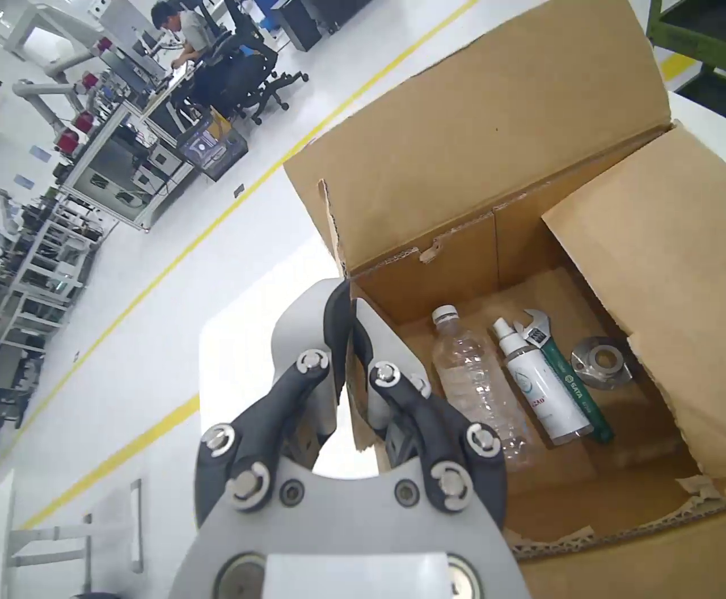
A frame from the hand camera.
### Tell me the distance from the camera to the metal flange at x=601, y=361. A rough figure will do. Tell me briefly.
Looks like 25 cm.

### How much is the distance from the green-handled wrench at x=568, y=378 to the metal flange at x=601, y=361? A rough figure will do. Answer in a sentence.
It's about 4 cm.

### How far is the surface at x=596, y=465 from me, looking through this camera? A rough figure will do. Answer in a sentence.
I'd say 23 cm.

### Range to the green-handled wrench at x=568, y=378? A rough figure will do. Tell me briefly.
25 cm.

